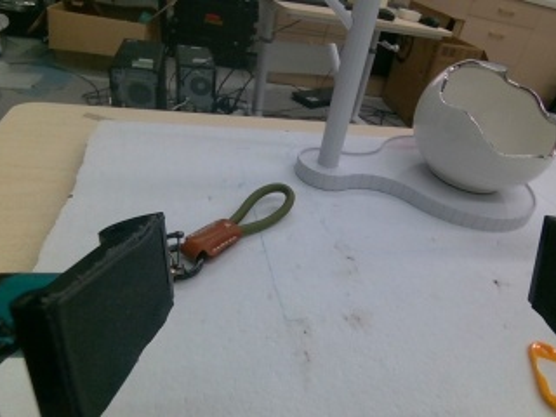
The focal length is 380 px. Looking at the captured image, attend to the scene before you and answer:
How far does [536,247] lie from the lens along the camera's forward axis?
317 millimetres

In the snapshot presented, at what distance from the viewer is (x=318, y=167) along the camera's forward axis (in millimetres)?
347

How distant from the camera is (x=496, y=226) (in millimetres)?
325

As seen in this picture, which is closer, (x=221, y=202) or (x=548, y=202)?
(x=221, y=202)

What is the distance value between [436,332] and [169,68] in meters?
1.861

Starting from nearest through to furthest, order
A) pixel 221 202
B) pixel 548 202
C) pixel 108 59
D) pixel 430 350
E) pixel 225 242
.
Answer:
pixel 430 350 < pixel 225 242 < pixel 221 202 < pixel 548 202 < pixel 108 59

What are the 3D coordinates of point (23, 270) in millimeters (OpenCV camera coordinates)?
(-157, 38, 248)

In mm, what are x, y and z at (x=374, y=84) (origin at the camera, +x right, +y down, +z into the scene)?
(718, -921, 2737)

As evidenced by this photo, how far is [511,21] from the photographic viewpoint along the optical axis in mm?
2384

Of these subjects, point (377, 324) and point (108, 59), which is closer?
point (377, 324)

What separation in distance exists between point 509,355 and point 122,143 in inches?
13.84

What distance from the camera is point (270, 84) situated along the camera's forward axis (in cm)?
258.5

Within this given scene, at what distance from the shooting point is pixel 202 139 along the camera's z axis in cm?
39.0

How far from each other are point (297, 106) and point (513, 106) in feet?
6.573

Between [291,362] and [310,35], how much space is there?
262.9 centimetres

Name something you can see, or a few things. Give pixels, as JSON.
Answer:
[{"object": "looped olive-cord keychain", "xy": [235, 225]}]

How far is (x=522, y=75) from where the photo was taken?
103.81 inches

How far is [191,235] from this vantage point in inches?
9.88
